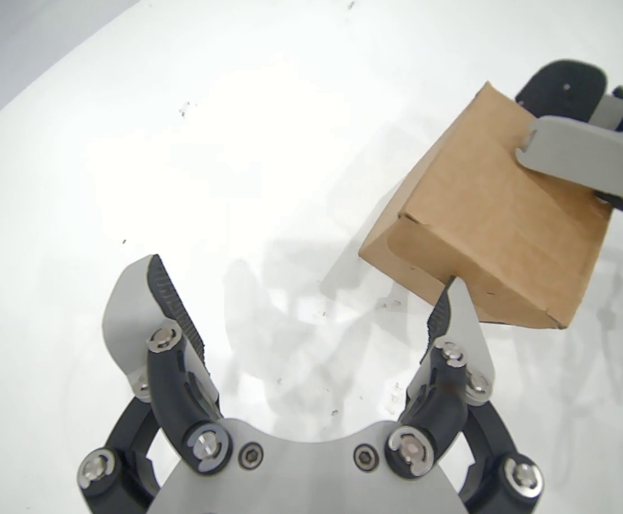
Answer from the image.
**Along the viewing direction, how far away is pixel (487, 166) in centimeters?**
11.6 centimeters

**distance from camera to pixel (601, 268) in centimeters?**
19.2 centimeters

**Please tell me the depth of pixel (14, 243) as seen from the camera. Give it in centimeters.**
19.4 centimeters

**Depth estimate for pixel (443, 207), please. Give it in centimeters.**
10.9 centimeters

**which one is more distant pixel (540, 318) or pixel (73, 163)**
Pixel (73, 163)

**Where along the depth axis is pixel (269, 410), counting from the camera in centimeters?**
17.1 centimeters

